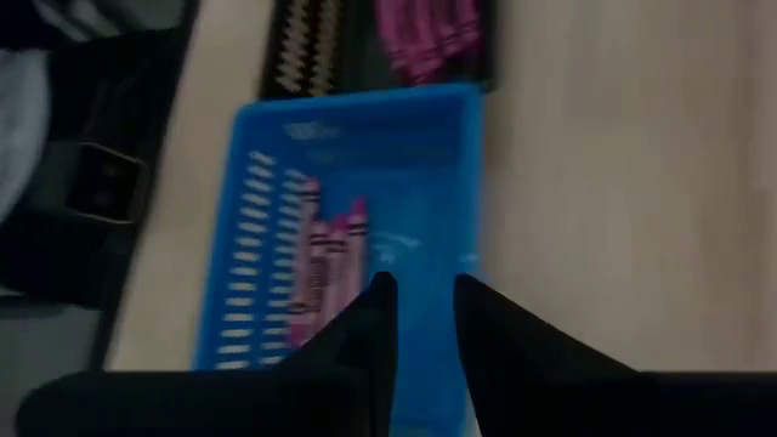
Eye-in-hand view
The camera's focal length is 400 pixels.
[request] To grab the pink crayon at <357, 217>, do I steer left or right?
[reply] left
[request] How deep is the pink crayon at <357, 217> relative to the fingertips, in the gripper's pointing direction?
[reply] about 10.0 centimeters
